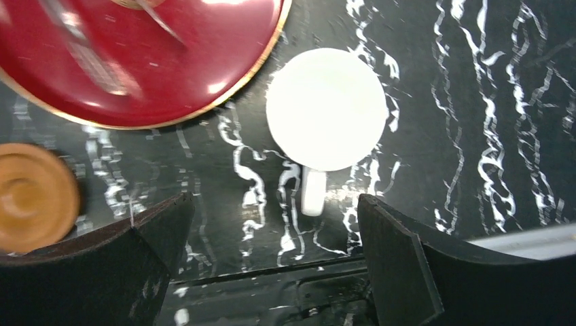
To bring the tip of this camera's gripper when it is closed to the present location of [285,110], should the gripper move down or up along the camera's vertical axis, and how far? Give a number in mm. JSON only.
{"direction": "up", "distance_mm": 58}

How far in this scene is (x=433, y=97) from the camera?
0.307 m

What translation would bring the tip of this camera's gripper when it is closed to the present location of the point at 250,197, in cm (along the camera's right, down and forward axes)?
(-3.2, 1.6, 15.8)

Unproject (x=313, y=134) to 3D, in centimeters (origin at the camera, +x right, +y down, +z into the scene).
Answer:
(1.8, -2.3, 21.8)

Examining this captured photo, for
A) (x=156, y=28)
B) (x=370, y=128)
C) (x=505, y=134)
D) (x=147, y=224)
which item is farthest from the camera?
(x=505, y=134)

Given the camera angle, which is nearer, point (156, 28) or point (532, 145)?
point (156, 28)

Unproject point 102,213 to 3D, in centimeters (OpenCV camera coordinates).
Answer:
(-19.2, 4.9, 30.1)

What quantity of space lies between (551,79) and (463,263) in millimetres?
367

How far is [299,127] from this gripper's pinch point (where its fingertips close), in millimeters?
83

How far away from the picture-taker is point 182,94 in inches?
11.40

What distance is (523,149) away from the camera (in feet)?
1.043

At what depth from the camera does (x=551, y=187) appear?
0.324 meters

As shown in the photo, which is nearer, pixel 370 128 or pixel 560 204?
pixel 370 128

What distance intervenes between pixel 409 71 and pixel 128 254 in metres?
0.303

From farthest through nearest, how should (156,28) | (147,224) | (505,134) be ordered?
(505,134)
(156,28)
(147,224)

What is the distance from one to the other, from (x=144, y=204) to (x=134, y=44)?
0.158m

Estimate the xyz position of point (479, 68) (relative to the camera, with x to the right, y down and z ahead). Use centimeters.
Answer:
(20.0, -10.2, 30.6)

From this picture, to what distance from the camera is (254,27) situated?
287 millimetres

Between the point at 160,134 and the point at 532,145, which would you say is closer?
the point at 160,134

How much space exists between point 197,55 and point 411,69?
21.7 cm

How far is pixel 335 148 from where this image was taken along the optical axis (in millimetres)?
219

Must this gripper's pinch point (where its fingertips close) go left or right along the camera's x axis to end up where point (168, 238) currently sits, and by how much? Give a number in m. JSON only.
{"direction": "left", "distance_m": 0.041}

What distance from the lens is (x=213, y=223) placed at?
1.011 ft

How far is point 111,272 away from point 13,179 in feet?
0.992

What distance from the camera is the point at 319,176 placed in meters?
0.228

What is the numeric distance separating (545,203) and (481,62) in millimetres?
174

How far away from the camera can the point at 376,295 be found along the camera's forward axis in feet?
0.391
